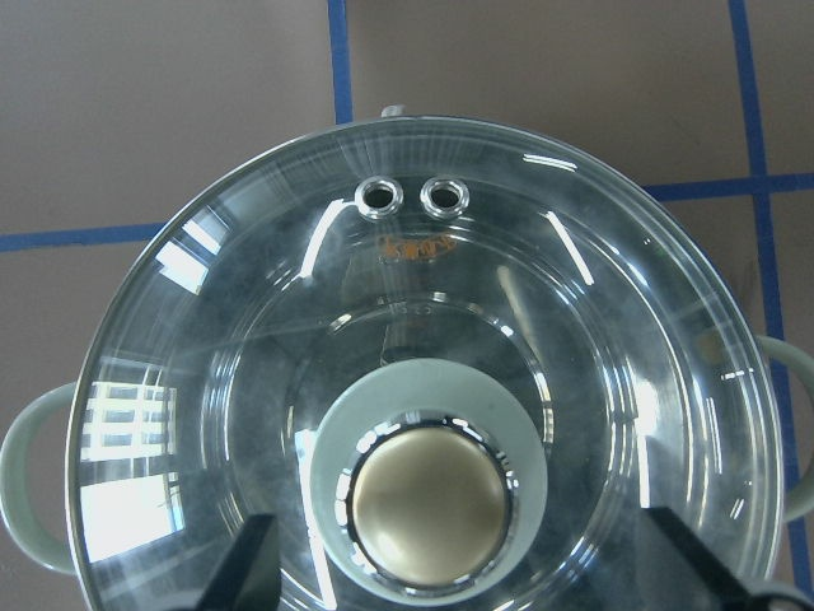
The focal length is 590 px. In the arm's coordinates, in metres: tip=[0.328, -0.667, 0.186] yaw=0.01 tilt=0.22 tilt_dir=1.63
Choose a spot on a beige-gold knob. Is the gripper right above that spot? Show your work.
Beige-gold knob: pixel (429, 502)
Spot straight below the gripper: (454, 522)
Offset right in the image ~ -0.007 m
Offset up in the image ~ 0.010 m
Image right, in the arm's axes = (cos(yaw), sin(yaw)) = (cos(0.01), sin(0.01)) = (1.000, 0.010)
Image up, in the arm's axes = (-sin(yaw), cos(yaw)) = (-0.010, 1.000)
Move = offset right * image right + offset up * image up = -0.007 * (1.000, 0.010) + 0.010 * (-0.010, 1.000) = (-0.007, 0.010) m
New position = tip + move = (0.328, -0.667) + (-0.007, 0.010) = (0.321, -0.657) m
Distance to move = sqrt((-0.007)**2 + 0.010**2) = 0.012 m
Lined up (within 0.02 m)? 0.012 < 0.02, so yes
